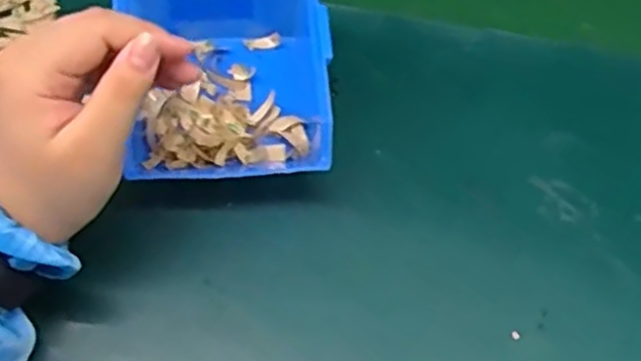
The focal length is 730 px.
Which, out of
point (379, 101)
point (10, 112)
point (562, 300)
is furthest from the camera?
point (379, 101)

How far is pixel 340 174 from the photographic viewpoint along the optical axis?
0.468 metres

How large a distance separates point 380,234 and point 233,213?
93 millimetres

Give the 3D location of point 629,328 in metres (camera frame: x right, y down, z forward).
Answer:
(0.189, 0.091, 0.436)

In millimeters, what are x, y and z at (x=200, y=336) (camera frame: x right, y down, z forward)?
(-71, 93, 427)

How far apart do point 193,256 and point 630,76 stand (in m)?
0.326

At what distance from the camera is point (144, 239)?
0.430m

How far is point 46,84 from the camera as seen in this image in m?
0.329

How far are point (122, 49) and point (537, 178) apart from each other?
0.282 m

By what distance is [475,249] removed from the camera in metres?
0.460

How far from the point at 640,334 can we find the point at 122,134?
32.3 cm

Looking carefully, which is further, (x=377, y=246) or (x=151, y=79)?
(x=377, y=246)

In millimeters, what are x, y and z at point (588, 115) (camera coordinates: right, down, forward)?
(184, -43, 505)

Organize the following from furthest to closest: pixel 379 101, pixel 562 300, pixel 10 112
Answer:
pixel 379 101, pixel 562 300, pixel 10 112

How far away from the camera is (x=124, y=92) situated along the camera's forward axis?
1.111 feet

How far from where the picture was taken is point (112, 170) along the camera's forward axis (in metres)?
0.355

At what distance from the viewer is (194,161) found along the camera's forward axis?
0.453m

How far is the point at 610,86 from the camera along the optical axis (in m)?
0.513

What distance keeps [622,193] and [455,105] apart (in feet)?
0.410

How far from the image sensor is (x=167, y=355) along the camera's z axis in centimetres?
41.9

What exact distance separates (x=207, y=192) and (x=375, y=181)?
0.356 feet
